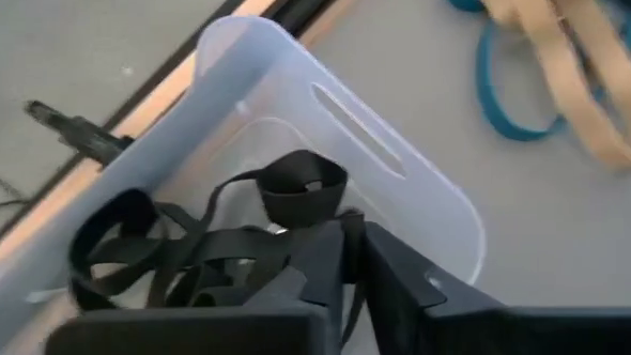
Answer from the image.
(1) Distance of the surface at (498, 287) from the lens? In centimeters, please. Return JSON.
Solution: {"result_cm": 19.5}
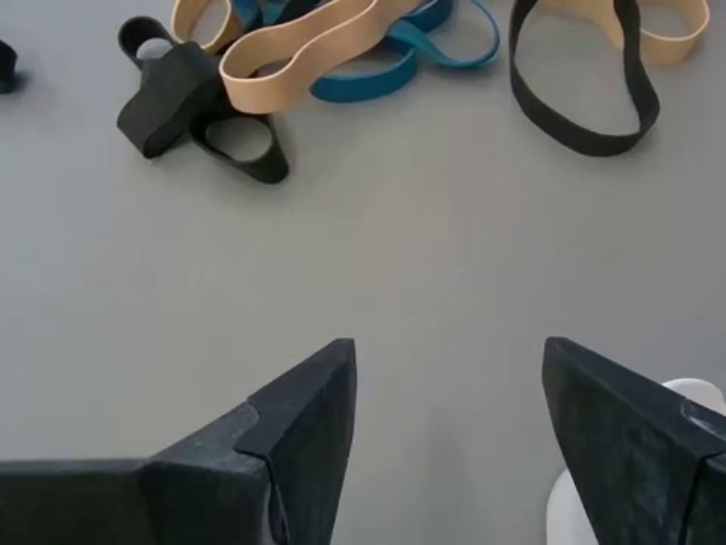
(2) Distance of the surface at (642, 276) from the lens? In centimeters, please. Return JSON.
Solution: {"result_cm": 19.0}
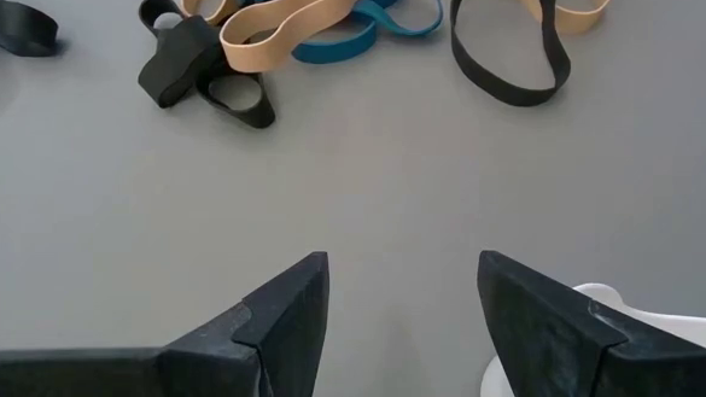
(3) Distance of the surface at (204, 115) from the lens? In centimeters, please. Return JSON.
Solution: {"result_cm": 23.1}
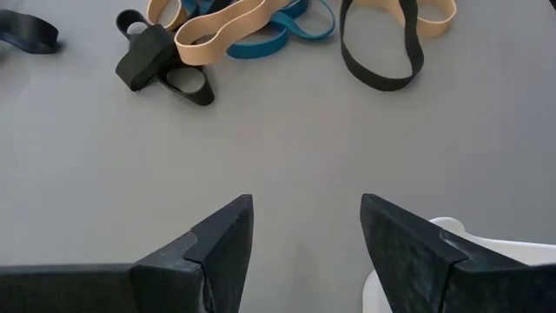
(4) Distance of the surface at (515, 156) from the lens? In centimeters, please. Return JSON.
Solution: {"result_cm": 19.8}
